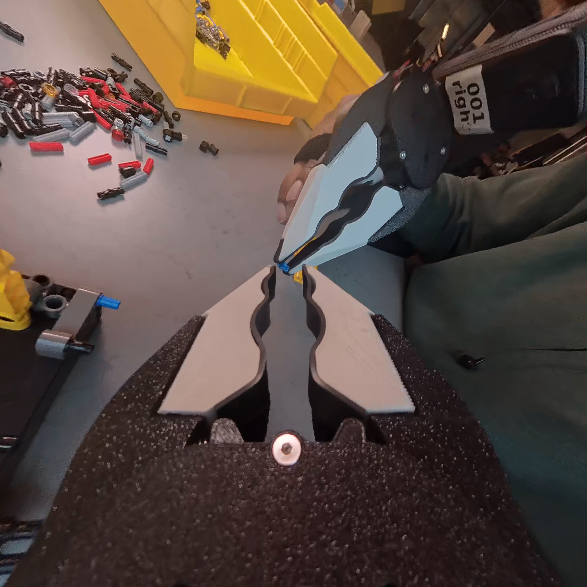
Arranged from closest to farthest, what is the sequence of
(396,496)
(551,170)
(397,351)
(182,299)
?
1. (396,496)
2. (397,351)
3. (182,299)
4. (551,170)

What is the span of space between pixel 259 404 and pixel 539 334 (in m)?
0.256

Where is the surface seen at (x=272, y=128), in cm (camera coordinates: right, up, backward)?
(-2.9, 23.3, -34.8)

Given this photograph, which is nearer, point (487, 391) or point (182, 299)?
point (182, 299)

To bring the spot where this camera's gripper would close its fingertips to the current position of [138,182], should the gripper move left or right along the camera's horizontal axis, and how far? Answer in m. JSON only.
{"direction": "left", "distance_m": 0.116}

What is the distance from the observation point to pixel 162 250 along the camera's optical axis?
173 millimetres

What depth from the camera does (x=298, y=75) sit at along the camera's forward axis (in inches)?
13.62

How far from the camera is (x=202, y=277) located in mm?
182

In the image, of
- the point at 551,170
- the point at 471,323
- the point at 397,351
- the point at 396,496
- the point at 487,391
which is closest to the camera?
the point at 396,496

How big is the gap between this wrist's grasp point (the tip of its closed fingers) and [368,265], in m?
0.204

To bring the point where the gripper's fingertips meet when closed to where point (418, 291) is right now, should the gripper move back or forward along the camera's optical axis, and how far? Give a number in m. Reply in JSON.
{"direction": "forward", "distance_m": 0.171}

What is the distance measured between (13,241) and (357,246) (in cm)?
19.8

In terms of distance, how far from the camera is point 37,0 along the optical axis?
20.9 cm

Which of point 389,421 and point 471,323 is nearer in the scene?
point 389,421

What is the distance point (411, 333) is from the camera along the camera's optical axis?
0.287 metres

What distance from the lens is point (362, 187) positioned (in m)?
0.192

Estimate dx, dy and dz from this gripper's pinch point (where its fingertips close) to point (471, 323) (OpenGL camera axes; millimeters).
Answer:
(183, -45, -100)

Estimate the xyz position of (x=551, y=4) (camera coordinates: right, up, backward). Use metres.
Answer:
(3.451, 3.864, -3.292)

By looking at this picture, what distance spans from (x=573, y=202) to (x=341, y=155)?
0.290 metres

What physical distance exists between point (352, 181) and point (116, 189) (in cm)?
16.0

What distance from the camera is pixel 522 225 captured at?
0.975 ft

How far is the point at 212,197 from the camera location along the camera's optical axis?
22.4 centimetres

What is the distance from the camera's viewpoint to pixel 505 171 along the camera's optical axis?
2.792 metres

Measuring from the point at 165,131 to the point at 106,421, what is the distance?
243mm

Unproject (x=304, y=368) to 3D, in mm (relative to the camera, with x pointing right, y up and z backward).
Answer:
(9, -60, -197)

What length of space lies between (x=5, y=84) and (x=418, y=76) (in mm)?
263

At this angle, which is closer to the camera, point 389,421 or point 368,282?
point 389,421
